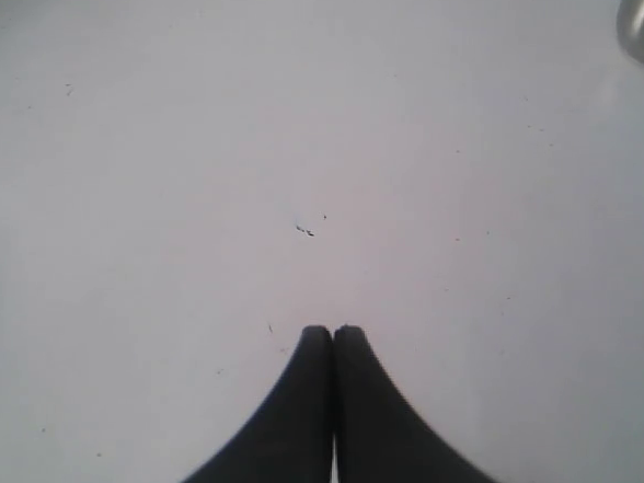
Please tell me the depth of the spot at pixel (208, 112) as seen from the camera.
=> I'd say 424 millimetres.
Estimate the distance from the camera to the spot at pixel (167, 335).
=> Close to 313 millimetres.
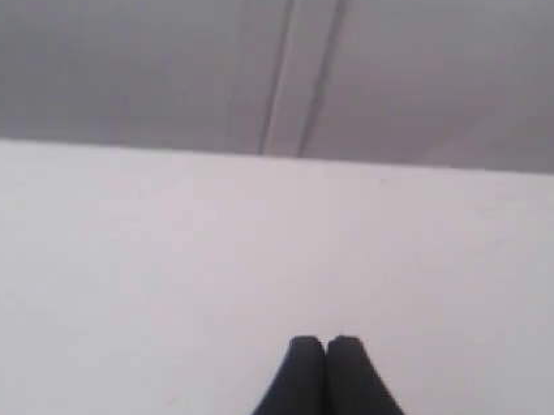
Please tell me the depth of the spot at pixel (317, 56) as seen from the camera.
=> I'd say 907 millimetres.
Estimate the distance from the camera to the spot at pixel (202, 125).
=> Close to 970 millimetres.
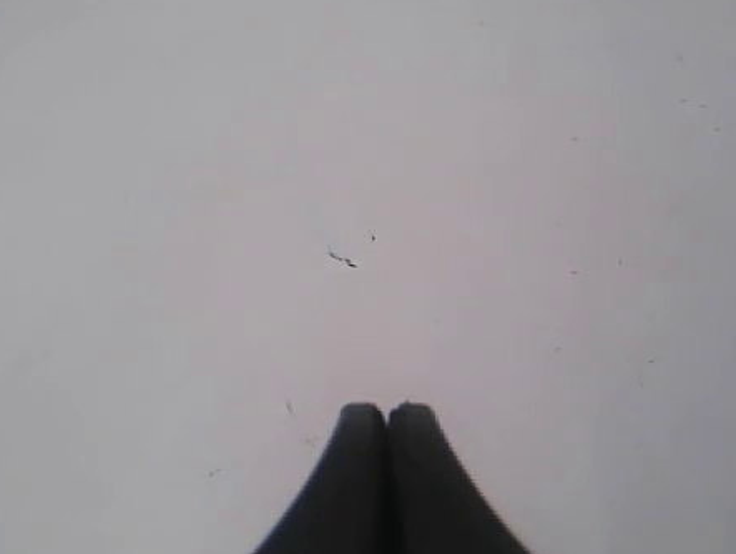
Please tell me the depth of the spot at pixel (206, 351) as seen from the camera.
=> I'd say 327 millimetres.
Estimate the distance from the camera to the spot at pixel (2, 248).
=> Close to 369 millimetres.
